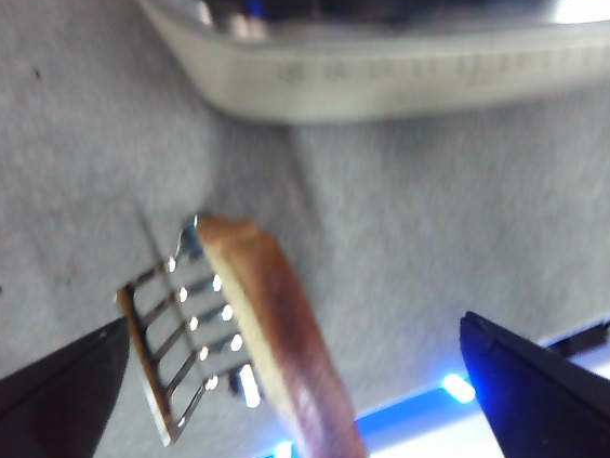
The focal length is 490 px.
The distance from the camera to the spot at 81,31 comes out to 11 inches.
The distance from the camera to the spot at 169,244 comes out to 11 inches.
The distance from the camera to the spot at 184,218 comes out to 11 inches.
